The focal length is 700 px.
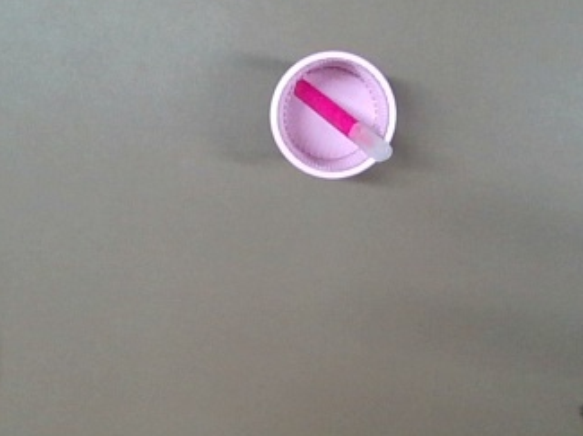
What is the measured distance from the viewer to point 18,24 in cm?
59.3

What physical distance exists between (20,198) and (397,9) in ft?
1.188

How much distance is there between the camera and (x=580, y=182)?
60.2cm

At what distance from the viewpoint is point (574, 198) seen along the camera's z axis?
1.980 ft

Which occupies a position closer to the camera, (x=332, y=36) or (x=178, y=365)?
(x=332, y=36)

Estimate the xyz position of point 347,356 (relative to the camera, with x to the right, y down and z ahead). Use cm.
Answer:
(5.1, 12.7, 63.2)

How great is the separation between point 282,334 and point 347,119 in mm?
216

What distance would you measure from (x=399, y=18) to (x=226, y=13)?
0.471 ft

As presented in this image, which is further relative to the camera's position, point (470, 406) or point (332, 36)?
point (470, 406)

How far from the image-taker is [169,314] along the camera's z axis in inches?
24.79

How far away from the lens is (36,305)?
632mm

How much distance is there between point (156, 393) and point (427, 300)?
26.3cm

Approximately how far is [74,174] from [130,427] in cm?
23.9

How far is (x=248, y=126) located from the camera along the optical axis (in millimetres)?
602

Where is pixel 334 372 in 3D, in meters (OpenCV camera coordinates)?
(0.040, 0.142, 0.634)

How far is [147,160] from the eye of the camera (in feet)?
1.996

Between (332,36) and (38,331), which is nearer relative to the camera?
(332,36)

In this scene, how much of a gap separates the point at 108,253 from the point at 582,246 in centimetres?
42.2

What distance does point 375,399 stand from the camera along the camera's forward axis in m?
0.637

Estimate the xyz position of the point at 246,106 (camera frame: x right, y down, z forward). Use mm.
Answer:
(-38, -94, 599)

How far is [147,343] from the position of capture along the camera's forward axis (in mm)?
634
